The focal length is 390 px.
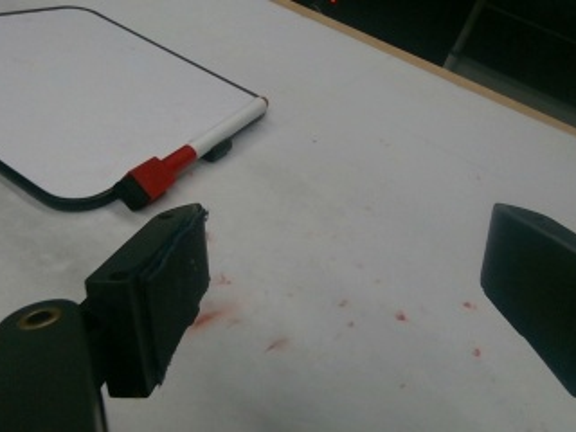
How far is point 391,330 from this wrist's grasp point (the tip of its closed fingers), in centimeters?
7.7

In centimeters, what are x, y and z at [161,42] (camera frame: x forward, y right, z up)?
(33.0, -10.4, 14.4)

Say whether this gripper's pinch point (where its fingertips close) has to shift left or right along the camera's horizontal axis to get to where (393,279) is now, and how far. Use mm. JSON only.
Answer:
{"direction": "right", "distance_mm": 36}

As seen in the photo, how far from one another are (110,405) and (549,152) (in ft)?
1.218

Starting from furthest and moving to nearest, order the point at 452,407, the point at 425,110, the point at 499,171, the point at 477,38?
the point at 477,38 → the point at 425,110 → the point at 499,171 → the point at 452,407

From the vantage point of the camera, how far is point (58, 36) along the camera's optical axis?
29.3cm

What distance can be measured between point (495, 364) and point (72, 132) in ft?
0.789

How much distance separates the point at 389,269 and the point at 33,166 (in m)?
0.180

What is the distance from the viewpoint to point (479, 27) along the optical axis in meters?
1.409

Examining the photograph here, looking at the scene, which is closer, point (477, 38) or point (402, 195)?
point (402, 195)

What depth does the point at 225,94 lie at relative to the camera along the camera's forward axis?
0.282 metres

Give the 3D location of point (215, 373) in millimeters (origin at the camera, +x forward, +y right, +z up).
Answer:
(142, -26, -56)

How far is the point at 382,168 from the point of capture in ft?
0.853

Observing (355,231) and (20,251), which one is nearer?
(20,251)

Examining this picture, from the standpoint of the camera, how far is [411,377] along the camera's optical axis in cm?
15.4

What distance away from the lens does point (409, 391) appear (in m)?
0.149

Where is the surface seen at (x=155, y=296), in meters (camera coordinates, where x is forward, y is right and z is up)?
(0.072, -0.024, -0.014)

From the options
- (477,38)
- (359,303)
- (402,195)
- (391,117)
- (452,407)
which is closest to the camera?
(452,407)

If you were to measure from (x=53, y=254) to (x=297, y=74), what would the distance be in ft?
0.812

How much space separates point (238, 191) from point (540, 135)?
0.304 meters

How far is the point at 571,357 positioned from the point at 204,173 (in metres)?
0.187

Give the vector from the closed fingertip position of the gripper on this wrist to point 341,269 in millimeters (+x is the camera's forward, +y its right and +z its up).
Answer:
(77, 9, -19)

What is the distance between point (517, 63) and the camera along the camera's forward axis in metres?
1.401

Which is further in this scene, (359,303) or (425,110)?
(425,110)

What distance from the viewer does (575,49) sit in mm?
1281

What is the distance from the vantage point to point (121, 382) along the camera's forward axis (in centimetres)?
7.1

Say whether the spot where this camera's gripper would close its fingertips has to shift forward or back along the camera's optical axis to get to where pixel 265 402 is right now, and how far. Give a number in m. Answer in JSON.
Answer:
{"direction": "forward", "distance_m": 0.026}
